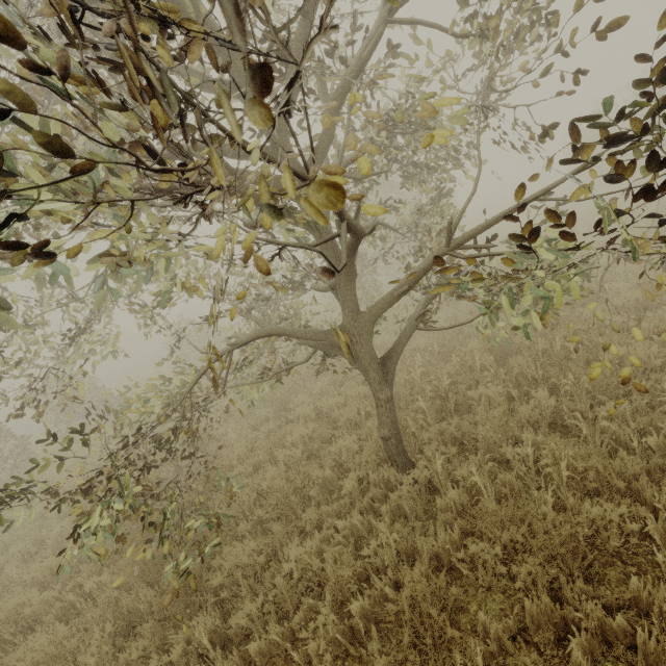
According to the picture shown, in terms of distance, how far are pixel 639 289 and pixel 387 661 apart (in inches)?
294

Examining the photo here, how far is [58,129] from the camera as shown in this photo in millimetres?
1949

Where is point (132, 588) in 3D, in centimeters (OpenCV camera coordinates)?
(-287, 366, 477)

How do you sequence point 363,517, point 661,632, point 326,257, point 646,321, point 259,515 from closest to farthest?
point 326,257 < point 661,632 < point 363,517 < point 259,515 < point 646,321

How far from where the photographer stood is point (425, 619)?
2.80 meters

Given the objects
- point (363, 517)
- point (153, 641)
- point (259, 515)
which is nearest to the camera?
point (153, 641)

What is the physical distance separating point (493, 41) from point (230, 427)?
830cm

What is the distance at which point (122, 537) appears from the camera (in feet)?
11.6

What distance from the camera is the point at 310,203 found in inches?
24.6

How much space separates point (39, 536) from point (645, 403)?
36.7ft

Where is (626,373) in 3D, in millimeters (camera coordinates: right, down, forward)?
(1779, 243, 2016)

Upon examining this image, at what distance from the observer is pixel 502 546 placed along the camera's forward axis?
327cm

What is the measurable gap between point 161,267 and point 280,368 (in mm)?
3297

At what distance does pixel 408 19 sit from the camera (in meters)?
3.22

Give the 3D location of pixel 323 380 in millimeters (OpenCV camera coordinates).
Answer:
(-245, 1175, 8266)

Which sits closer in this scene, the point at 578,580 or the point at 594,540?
the point at 578,580

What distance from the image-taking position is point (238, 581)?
4016mm

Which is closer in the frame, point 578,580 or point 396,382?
point 578,580

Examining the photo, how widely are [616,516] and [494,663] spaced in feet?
5.39

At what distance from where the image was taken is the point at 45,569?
5.90 m

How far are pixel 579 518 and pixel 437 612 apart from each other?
1587 mm

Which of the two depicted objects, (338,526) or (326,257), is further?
(338,526)
